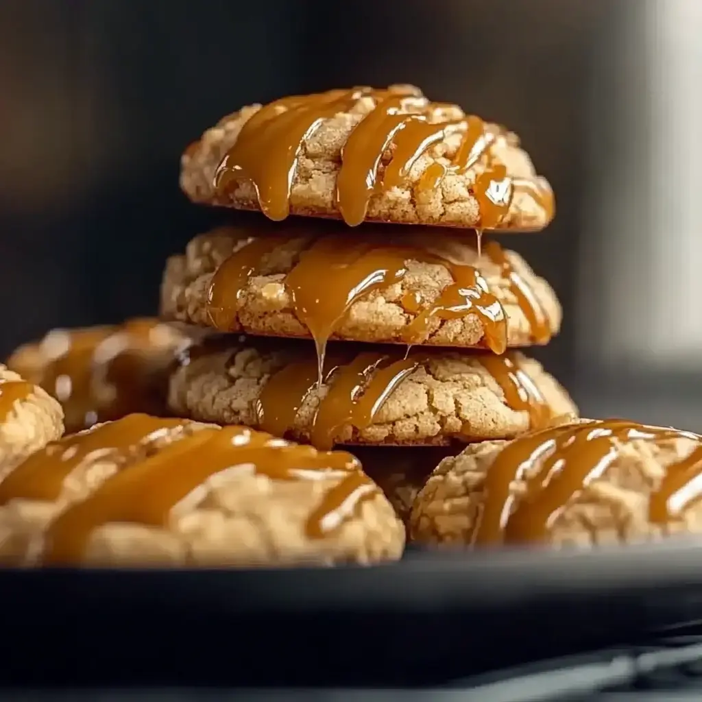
Who is nearer to the camera, point [626, 498] or point [301, 381]? Tell me briefly. Answer: Closer: point [626, 498]
Check the photo: how much farther is the cookie at [365, 393] than point [648, 571], in millimetres? A rough figure will do. Tell me briefly. Answer: The gap is 58 millimeters.
Tell me if point [493, 310] is beyond 200 millimeters from the camera. Answer: yes
how far between the cookie at [365, 393] and point [493, 310]
Use millimetres. A rough figure will do. Tell me briefly. Answer: Looks like 30 millimeters.
